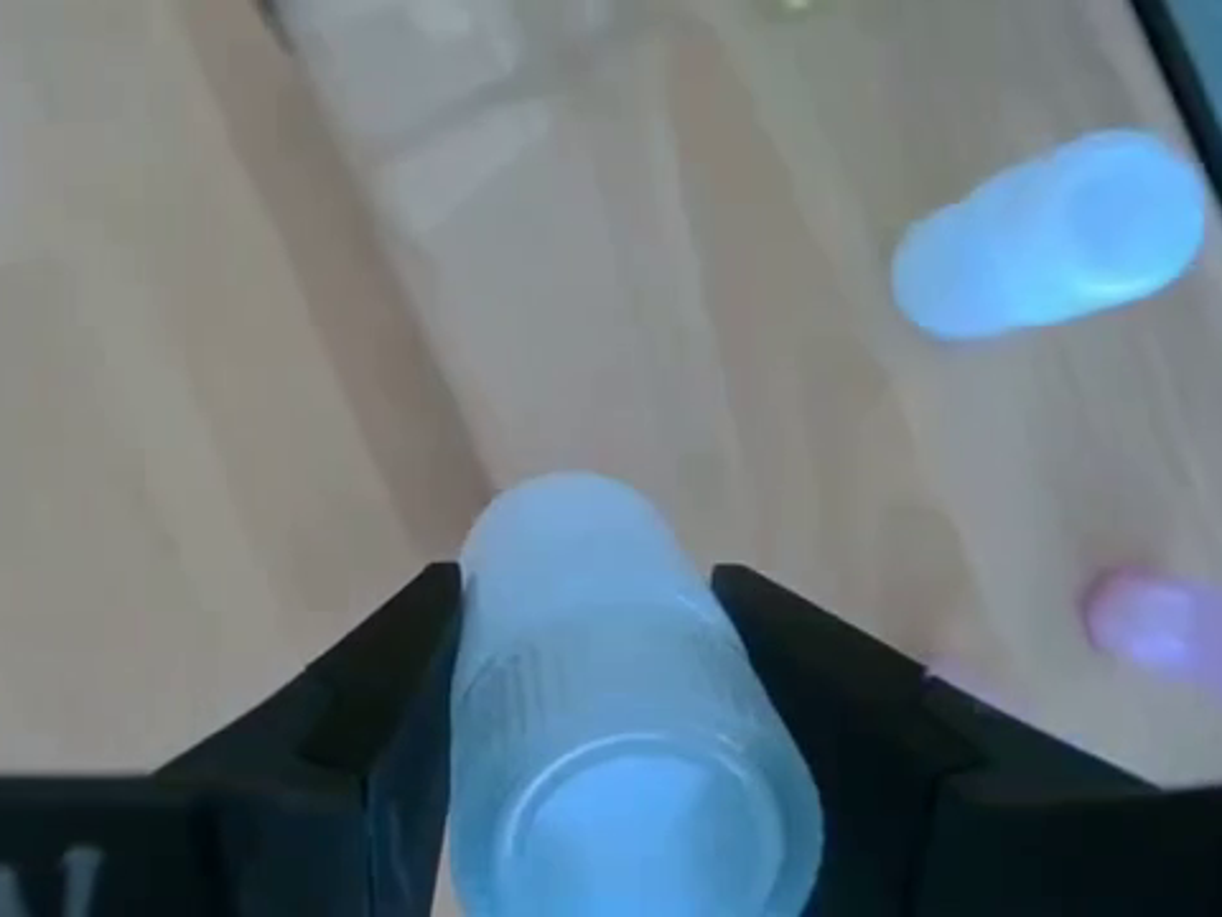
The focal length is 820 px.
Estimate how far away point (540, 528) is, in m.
0.101
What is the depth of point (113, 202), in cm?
26.0
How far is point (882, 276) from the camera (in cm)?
20.3
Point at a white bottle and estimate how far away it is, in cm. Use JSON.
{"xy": [1075, 233], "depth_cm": 14.7}
